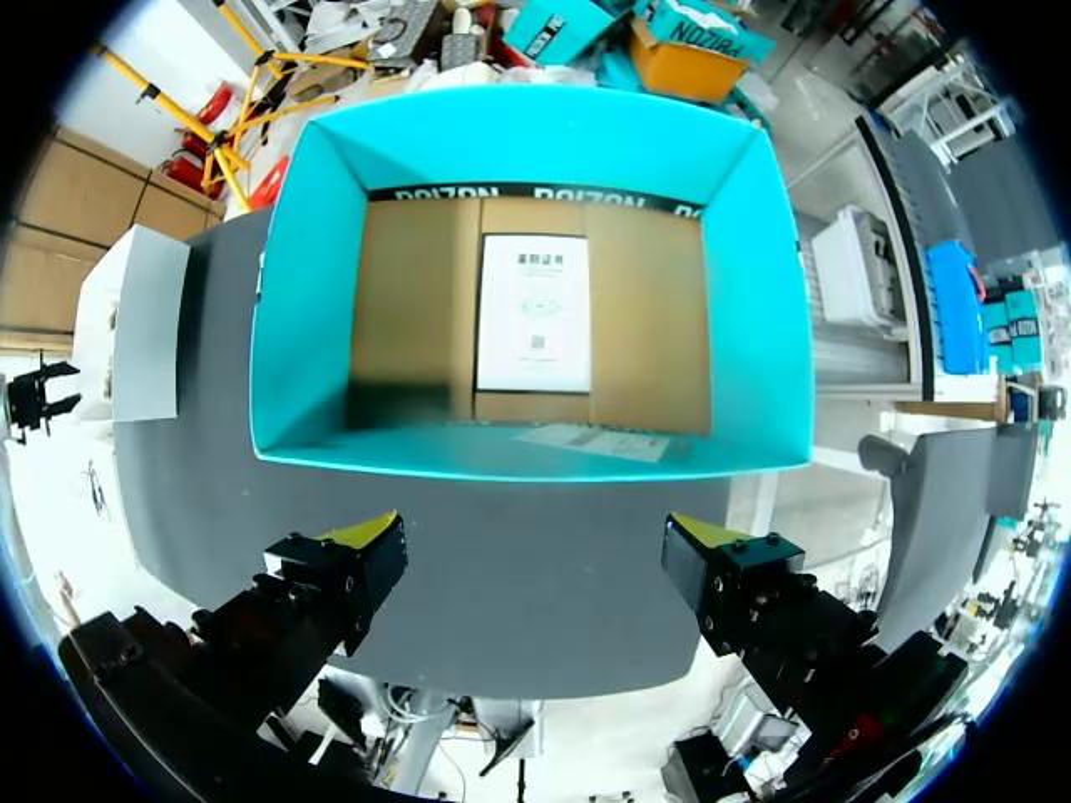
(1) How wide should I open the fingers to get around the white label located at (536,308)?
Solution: about 11.1 cm
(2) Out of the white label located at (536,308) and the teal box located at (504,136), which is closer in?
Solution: the teal box
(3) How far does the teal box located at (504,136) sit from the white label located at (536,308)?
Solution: about 17.4 cm
